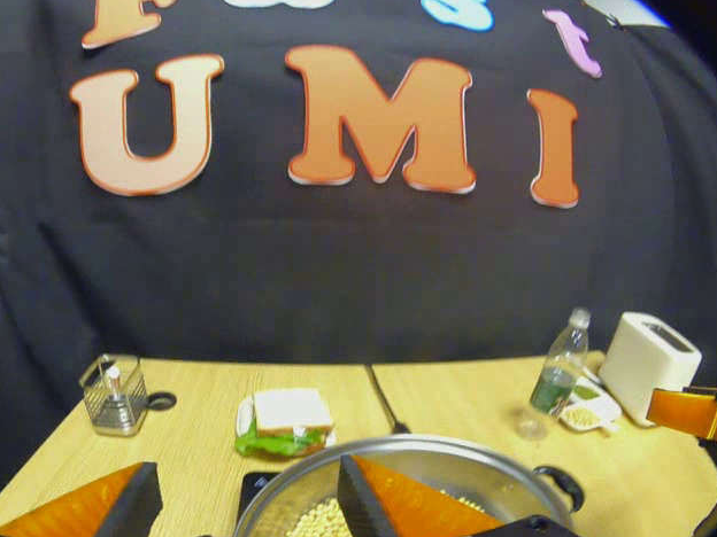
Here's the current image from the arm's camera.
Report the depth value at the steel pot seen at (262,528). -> 21 cm
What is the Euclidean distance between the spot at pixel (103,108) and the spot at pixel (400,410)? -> 83 cm
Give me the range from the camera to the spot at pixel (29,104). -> 47 cm
